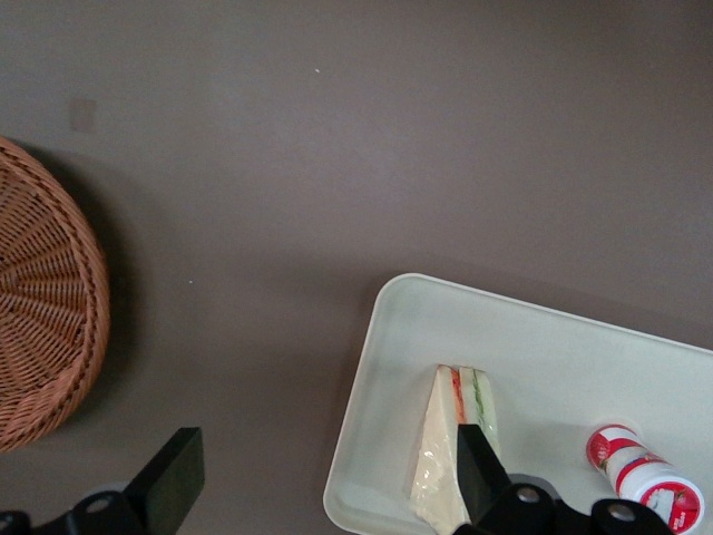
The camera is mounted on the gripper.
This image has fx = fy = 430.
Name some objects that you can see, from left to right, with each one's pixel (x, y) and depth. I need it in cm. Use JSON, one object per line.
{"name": "brown wicker basket", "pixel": [55, 292], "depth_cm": 39.7}
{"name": "wrapped sandwich", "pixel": [460, 395], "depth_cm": 38.1}
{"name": "white tray", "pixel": [555, 377], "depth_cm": 40.1}
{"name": "red and white bottle", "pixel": [634, 473], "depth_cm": 33.7}

